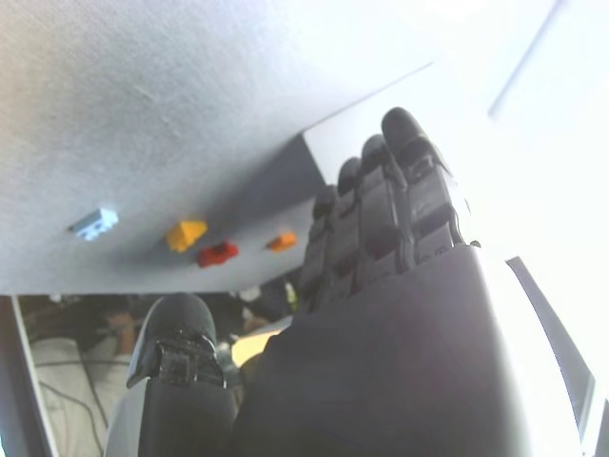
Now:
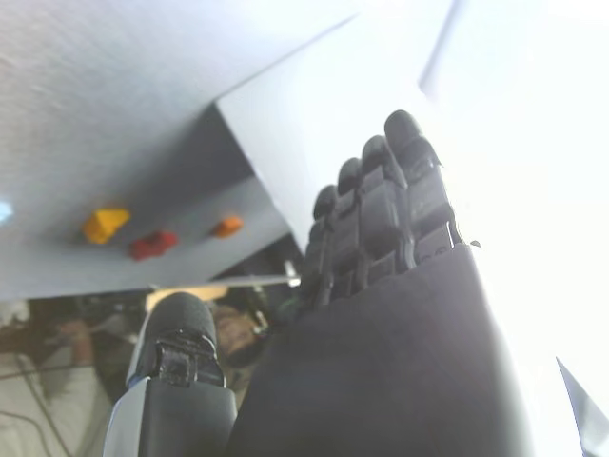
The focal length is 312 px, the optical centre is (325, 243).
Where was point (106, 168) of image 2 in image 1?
[199, 186]
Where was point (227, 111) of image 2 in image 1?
[311, 141]
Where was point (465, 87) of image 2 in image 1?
[536, 123]
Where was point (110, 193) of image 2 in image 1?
[197, 208]
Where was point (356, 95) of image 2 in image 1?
[436, 133]
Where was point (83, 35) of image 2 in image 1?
[212, 78]
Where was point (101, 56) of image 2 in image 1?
[221, 95]
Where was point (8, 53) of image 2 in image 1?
[151, 91]
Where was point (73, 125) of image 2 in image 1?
[184, 150]
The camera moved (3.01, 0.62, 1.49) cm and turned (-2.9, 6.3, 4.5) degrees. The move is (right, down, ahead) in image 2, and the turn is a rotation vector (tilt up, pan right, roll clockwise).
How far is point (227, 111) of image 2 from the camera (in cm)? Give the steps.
In image 1: (311, 141)
Lens distortion: small
Without the rotation = (311, 141) rotated by (2.9, -6.3, -4.5) degrees = (267, 125)
Shift in x = 267 - 227 = 40 px
Pixels from centre = 267 - 325 = -58 px
Depth = (focal length * move right - pixels from centre * move ahead) / shift = (312 * 3.01 - (-58) * 1.49) / 40 = (939.12 - (-86.42)) / 40 = 1025.54 / 40 = 25.6 cm
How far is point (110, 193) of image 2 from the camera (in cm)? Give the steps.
In image 1: (197, 208)
Lens distortion: small
Without the rotation = (197, 208) rotated by (2.9, -6.3, -4.5) degrees = (151, 202)
Shift in x = 151 - 110 = 41 px
Pixels from centre = 151 - 325 = -174 px
Depth = (focal length * move right - pixels from centre * move ahead) / shift = (312 * 3.01 - (-174) * 1.49) / 41 = (939.12 - (-259.26)) / 41 = 1198.38 / 41 = 29.2 cm
